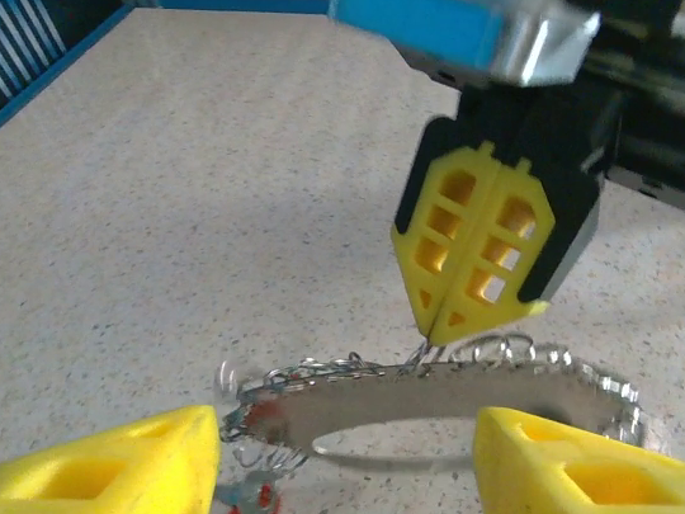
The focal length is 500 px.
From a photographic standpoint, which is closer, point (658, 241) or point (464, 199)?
point (464, 199)

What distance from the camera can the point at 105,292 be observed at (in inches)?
14.63

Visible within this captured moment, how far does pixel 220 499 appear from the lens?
0.893 feet

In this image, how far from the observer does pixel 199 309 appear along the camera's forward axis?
13.98 inches

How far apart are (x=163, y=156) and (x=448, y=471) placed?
376mm

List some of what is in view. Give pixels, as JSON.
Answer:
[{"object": "keyring", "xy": [440, 390]}]

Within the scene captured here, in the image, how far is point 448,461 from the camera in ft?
0.91

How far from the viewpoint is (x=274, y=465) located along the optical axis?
0.28 metres

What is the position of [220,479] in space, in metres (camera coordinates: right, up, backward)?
(-0.069, -0.126, -0.279)

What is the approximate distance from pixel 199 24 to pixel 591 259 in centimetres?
57.2

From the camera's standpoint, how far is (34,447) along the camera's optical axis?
298 millimetres

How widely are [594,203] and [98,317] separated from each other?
1.115 feet

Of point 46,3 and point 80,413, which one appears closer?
point 80,413

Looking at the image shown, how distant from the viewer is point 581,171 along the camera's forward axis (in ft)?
0.41

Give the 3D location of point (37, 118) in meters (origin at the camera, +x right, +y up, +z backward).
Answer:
(-0.336, 0.152, -0.535)

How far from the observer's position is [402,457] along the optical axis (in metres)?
0.28

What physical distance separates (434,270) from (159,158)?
1.276 feet

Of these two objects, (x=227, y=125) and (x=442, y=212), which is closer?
(x=442, y=212)
